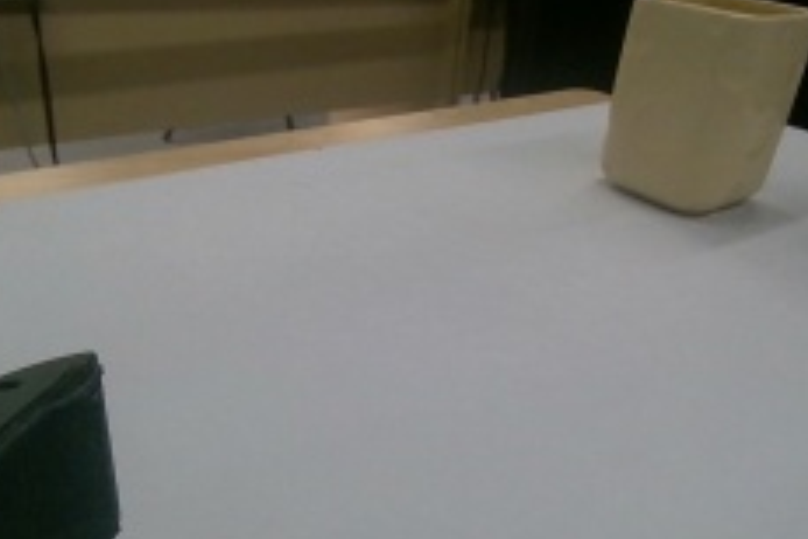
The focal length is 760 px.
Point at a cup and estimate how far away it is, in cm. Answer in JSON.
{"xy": [715, 50], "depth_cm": 39.9}
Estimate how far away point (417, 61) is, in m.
1.939
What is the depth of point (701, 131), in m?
0.420
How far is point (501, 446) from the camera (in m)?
0.259
